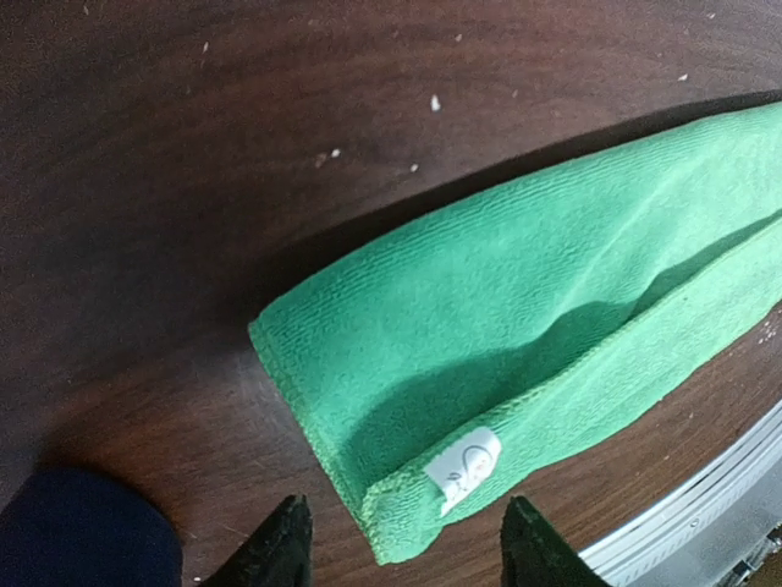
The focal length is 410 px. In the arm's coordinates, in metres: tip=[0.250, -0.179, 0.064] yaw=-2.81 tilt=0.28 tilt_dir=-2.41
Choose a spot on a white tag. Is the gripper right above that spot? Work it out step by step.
White tag: pixel (466, 465)
Going straight down, the gripper lands at: (374, 432)
Gap right in the image ~ 0.026 m
Gap up in the image ~ -0.007 m
Image right, in the arm's axes = (cos(yaw), sin(yaw)) = (cos(-2.81), sin(-2.81)) = (-0.946, -0.326)
Image up, in the arm's axes = (-sin(yaw), cos(yaw)) = (0.326, -0.946)
Move = gap right * image right + gap up * image up = 0.026 * (-0.946, -0.326) + (-0.007) * (0.326, -0.946) = (-0.027, -0.002) m
New position = tip + move = (0.250, -0.179) + (-0.027, -0.002) = (0.223, -0.181) m
Distance to move = sqrt((-0.027)**2 + (-0.002)**2) = 0.027 m
Lined up (within 0.02 m)? 0.027 >= 0.02, so no
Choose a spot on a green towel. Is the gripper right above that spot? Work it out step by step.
Green towel: pixel (506, 330)
Going straight down, the gripper lands at: (374, 432)
Gap right in the image ~ 0.048 m
Gap up in the image ~ 0.028 m
Image right, in the arm's axes = (cos(yaw), sin(yaw)) = (cos(-2.81), sin(-2.81)) = (-0.946, -0.326)
Image up, in the arm's axes = (-sin(yaw), cos(yaw)) = (0.326, -0.946)
Move = gap right * image right + gap up * image up = 0.048 * (-0.946, -0.326) + 0.028 * (0.326, -0.946) = (-0.036, -0.042) m
New position = tip + move = (0.250, -0.179) + (-0.036, -0.042) = (0.214, -0.221) m
Distance to move = sqrt((-0.036)**2 + (-0.042)**2) = 0.055 m
Lined up (within 0.02 m)? 0.055 >= 0.02, so no
